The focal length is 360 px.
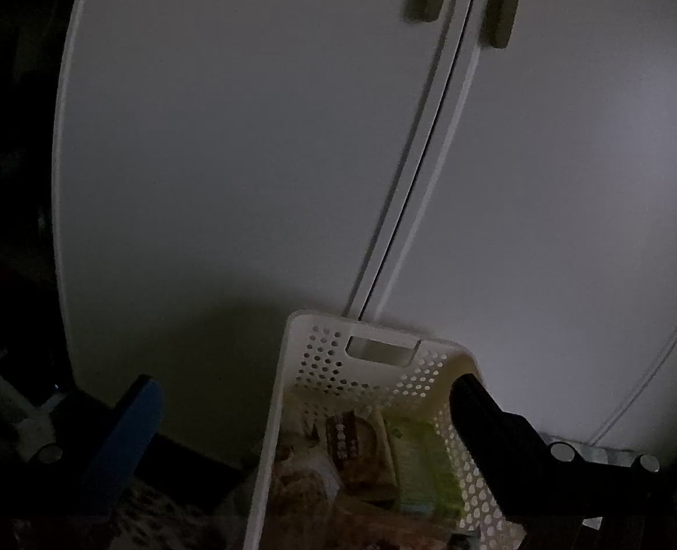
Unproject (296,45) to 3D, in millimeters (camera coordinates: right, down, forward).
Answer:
(-32, -202, 267)

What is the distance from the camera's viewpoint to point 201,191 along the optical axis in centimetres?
34.3

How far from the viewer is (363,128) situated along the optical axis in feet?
0.969

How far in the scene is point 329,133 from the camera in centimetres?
30.2

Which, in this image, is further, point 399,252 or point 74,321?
point 74,321

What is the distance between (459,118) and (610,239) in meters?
0.205

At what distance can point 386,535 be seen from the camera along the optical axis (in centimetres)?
17.4

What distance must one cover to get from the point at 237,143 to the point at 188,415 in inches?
16.77

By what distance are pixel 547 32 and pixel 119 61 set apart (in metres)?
0.428

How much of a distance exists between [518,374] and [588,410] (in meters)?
0.148

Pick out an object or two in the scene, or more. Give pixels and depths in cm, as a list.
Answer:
- white basket [369,331]: 33.5 cm
- white cupboard doors [249,159]: 32.2 cm

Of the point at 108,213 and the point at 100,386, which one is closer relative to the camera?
the point at 108,213

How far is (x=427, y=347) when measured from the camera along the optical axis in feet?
1.122

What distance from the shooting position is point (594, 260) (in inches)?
12.08

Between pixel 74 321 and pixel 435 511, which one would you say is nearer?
pixel 435 511

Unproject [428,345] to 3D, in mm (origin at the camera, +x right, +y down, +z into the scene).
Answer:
(89, 68, 341)

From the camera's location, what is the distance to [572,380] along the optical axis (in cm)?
36.6

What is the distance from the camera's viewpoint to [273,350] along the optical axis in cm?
41.5
